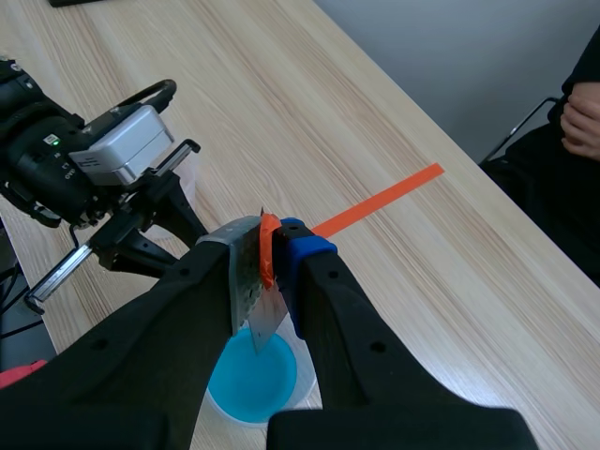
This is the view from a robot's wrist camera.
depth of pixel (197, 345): 9 centimeters
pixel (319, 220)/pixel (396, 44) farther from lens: Pixel (396, 44)
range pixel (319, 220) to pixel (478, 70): 75 centimeters
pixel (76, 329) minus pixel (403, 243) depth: -13 centimeters
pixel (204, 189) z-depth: 46 centimeters
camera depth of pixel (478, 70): 94 centimeters
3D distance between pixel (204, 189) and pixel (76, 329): 20 centimeters
